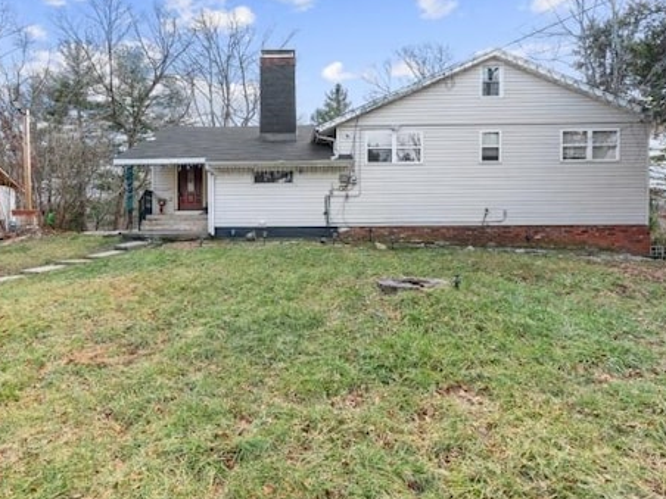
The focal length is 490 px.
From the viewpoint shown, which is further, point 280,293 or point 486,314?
point 280,293

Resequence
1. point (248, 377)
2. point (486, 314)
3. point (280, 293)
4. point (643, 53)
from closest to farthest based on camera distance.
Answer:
point (248, 377)
point (486, 314)
point (280, 293)
point (643, 53)

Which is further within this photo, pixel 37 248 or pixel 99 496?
pixel 37 248

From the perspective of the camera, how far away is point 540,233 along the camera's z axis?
13683 mm

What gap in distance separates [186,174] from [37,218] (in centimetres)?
600

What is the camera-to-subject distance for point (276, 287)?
6637 mm

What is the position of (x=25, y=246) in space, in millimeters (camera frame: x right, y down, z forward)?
(-8769, -83, 13092)

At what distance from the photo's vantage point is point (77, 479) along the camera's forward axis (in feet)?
8.65

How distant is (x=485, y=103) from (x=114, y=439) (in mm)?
12540

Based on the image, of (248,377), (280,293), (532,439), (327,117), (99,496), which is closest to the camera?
(99,496)

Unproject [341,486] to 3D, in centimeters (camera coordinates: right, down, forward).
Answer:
(3, 126, 264)

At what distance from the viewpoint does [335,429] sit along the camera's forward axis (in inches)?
125

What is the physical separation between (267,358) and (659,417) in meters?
2.80

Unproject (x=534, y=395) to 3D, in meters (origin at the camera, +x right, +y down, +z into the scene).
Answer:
(1.41, 1.03, 3.66)

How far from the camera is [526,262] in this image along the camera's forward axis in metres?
9.84

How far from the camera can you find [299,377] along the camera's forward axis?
12.6ft

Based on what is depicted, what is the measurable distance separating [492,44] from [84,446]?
45.9 feet

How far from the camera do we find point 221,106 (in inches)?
1058

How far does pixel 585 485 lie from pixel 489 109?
39.1 ft

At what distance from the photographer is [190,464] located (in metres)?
2.79

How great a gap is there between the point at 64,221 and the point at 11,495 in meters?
20.8

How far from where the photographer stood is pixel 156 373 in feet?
13.0

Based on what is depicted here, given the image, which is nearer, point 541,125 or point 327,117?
point 541,125
